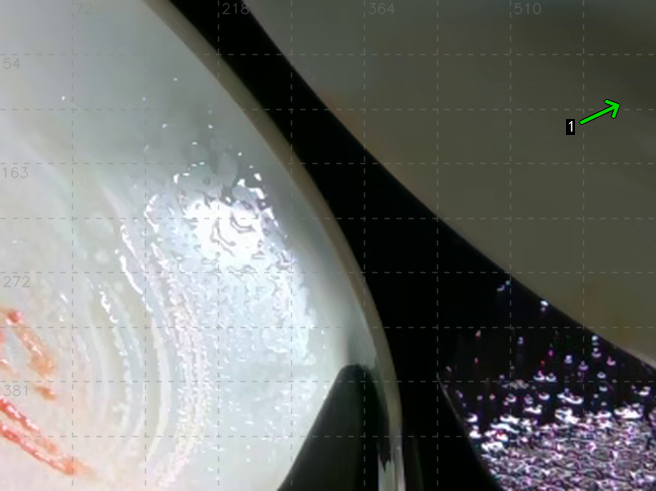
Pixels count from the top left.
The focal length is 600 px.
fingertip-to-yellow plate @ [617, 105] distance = 2.3 inches
